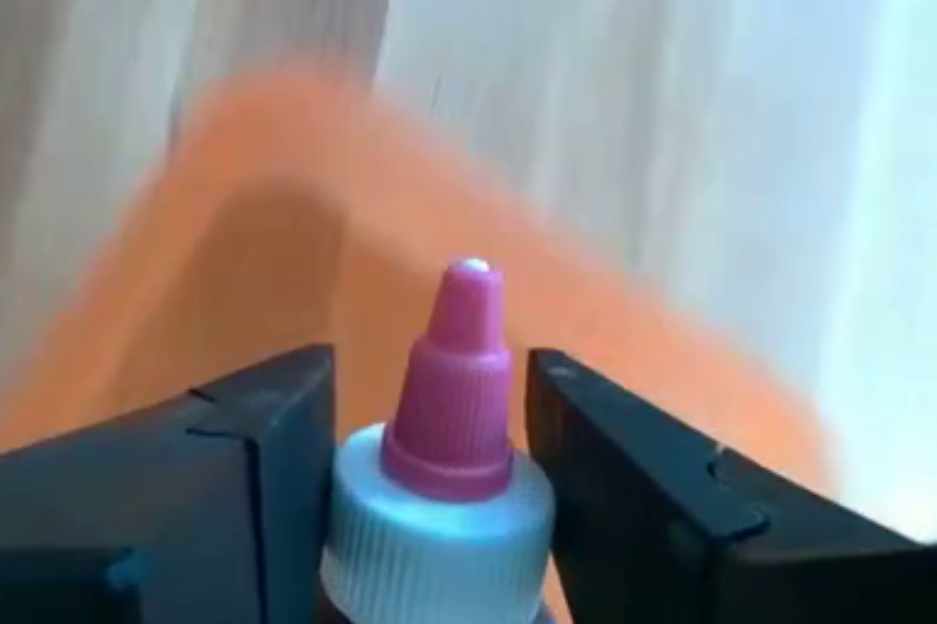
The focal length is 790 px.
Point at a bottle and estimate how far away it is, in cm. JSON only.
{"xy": [434, 612], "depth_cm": 7.9}
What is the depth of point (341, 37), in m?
0.19
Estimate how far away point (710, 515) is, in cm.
6.2
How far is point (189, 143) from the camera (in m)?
0.18
